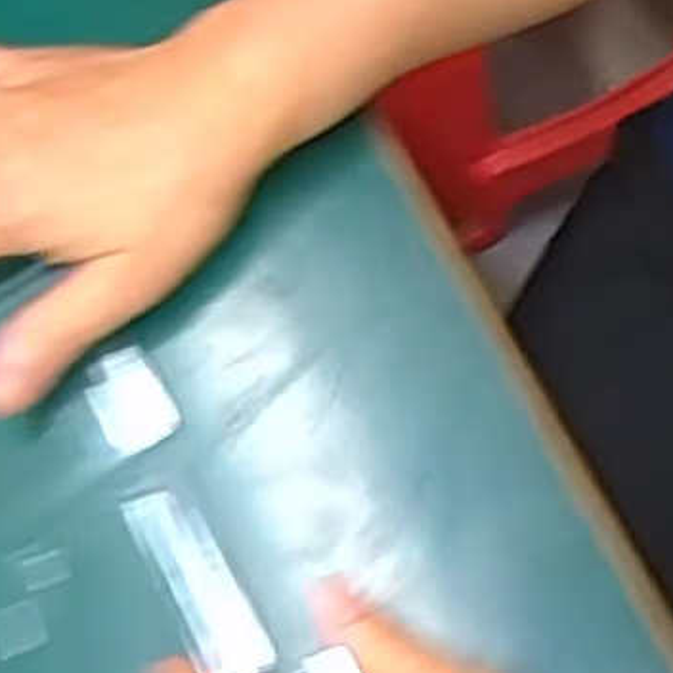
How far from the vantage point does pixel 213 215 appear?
38.8 centimetres

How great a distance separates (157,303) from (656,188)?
231 mm

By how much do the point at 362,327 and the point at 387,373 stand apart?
17 millimetres

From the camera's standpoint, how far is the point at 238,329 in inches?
15.78

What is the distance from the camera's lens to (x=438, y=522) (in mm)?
382

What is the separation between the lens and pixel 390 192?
1.336 ft

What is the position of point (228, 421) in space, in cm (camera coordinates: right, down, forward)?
(-3.4, 2.6, 39.2)

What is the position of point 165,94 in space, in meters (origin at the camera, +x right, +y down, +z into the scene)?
(-0.055, -0.077, 0.377)

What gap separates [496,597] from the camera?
0.373m

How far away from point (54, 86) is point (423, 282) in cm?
13.9

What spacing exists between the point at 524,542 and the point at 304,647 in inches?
2.92

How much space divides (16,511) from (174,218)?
0.343ft

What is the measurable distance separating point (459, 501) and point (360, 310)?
0.230 feet

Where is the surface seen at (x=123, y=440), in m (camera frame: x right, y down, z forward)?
(-0.069, 0.032, 0.399)

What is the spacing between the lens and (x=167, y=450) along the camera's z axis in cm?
39.1

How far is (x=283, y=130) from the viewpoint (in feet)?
1.274

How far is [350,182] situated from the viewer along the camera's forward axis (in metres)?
0.408

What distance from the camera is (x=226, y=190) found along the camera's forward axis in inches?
15.24
